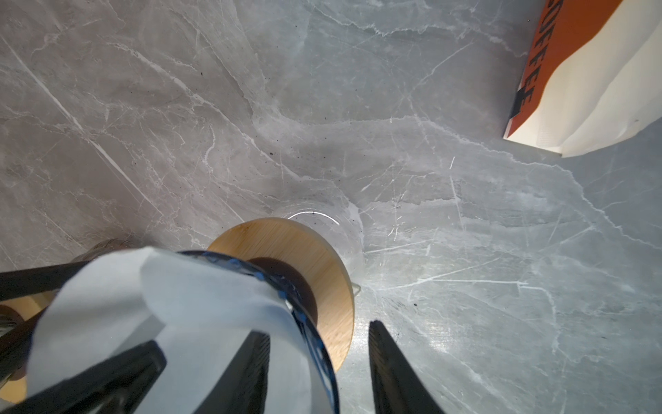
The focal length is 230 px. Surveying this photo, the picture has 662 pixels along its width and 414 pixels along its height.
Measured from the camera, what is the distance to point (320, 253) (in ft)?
0.418

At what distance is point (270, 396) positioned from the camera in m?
0.096

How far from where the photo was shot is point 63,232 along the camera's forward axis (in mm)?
309

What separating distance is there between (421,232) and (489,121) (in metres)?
0.116

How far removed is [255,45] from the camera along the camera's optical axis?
252 mm

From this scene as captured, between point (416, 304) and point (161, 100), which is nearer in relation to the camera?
point (416, 304)

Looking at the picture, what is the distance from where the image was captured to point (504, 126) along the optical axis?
0.217m

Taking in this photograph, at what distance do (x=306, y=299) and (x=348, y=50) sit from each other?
0.225 meters

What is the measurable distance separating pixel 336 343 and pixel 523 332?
0.214 meters

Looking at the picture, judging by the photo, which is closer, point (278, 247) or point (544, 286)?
point (278, 247)

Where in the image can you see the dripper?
[308,333]

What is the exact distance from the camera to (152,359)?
85mm

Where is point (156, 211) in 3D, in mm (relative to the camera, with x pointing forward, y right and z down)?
(284, -203, 13)

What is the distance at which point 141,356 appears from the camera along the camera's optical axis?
0.081m

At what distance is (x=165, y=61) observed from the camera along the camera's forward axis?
0.887 ft

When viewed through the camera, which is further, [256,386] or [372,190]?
[372,190]

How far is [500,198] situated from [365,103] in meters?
0.156

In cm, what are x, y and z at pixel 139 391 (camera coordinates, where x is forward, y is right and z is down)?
(8.4, -6.6, 6.5)
